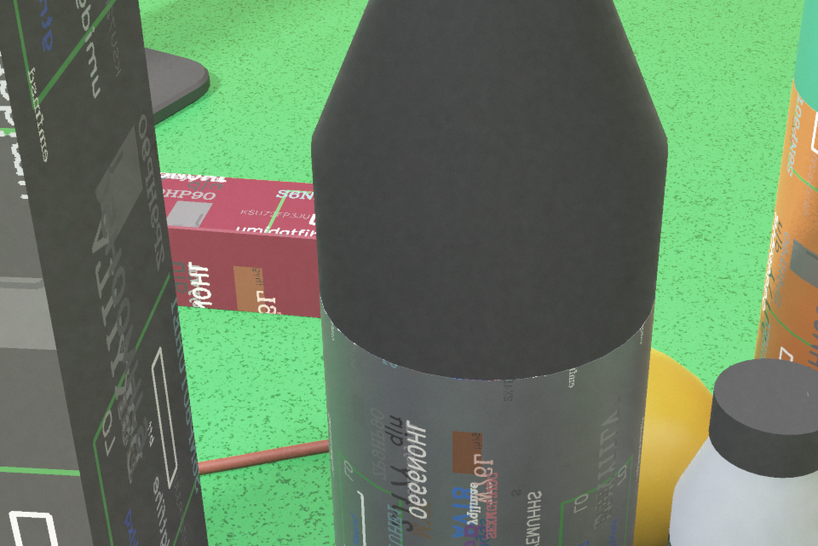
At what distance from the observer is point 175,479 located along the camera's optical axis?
0.264 m

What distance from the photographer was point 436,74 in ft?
0.870

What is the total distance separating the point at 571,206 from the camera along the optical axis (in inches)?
10.60

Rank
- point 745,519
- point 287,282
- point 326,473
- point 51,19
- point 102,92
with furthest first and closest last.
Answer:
1. point 287,282
2. point 326,473
3. point 745,519
4. point 102,92
5. point 51,19

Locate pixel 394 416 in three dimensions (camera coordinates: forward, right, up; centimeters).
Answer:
(29.9, -0.3, -3.1)

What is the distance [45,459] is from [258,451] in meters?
0.291

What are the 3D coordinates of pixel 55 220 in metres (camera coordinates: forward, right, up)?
(0.194, -0.049, 0.007)

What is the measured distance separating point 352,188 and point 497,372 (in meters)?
0.048

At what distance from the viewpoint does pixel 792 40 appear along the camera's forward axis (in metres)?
0.804

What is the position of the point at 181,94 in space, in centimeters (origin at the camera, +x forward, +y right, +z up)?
(73.6, -12.0, 9.4)

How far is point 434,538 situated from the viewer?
0.313m

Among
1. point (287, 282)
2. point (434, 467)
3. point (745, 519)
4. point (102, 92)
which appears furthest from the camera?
point (287, 282)

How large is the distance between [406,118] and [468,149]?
0.014 m

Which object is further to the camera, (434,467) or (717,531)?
(717,531)

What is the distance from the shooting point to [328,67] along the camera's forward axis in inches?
30.84

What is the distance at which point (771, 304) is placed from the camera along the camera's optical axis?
43.3 centimetres

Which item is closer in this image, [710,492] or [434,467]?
[434,467]

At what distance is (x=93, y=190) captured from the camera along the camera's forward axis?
0.686ft

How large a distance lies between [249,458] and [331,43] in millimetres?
375

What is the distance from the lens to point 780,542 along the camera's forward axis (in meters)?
0.335

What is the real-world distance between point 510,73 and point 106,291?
0.295 feet

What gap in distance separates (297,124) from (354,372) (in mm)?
435
